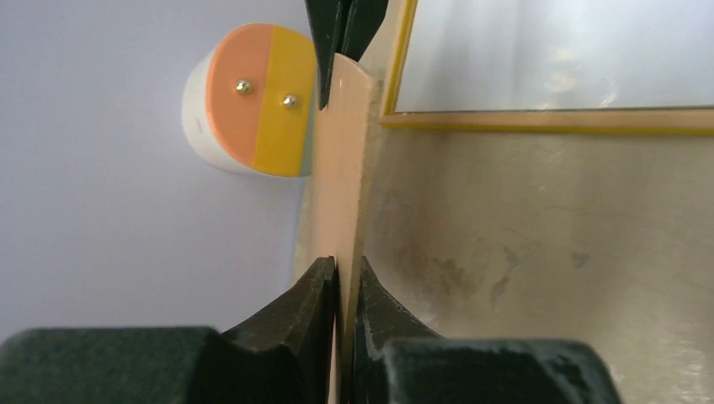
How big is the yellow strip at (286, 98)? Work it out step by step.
True size ≈ 22.3 cm
Endpoints: (275, 174), (297, 33)
Size in pixels = √((297 - 275)² + (174 - 33)²) = 143 px
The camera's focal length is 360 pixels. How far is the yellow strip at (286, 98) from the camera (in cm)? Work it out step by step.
Distance = focal length × true size / size in pixels = 360 × 22.3 / 143 = 56.1 cm
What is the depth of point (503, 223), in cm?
42.4
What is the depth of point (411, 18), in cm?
56.8
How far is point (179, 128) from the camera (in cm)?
62.3
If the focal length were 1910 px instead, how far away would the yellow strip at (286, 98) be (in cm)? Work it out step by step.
Distance = focal length × true size / size in pixels = 1910 × 22.3 / 143 = 297.9 cm
